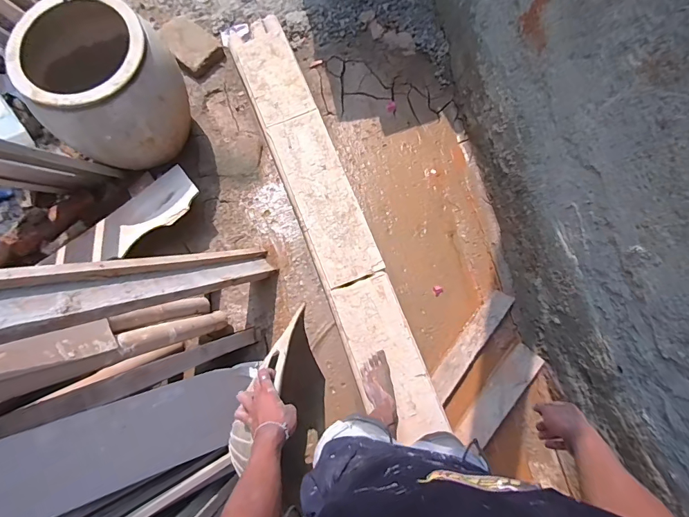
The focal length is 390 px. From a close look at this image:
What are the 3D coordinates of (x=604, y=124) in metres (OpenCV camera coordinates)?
(0.688, -0.353, 1.054)

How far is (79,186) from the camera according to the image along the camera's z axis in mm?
1567

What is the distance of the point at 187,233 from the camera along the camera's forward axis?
5.413 ft

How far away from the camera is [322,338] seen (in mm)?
1574

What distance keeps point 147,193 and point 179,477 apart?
1089mm

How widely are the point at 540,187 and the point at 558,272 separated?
30.3cm

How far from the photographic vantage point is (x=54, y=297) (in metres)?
0.742

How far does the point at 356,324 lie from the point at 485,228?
70.8 centimetres

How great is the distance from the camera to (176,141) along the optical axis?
1.579m

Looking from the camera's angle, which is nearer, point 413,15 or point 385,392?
point 385,392

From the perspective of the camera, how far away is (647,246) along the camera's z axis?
0.994 meters

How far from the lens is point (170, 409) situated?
3.612ft

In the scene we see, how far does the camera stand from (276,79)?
1722 mm

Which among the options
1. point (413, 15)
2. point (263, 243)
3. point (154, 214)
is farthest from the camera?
point (413, 15)

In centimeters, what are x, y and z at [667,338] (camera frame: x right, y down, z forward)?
(81.7, 20.3, 99.7)

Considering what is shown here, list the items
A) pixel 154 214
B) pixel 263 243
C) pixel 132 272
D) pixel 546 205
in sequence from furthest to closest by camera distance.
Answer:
1. pixel 263 243
2. pixel 154 214
3. pixel 546 205
4. pixel 132 272

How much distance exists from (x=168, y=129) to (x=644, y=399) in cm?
180.6

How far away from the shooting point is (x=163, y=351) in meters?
1.385

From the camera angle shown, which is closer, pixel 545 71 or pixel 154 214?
pixel 545 71

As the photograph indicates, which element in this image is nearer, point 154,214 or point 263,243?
point 154,214

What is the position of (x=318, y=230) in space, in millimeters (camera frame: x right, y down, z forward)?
(-105, -110, 1583)

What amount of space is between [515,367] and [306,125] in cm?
129.5

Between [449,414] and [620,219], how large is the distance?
0.842 meters
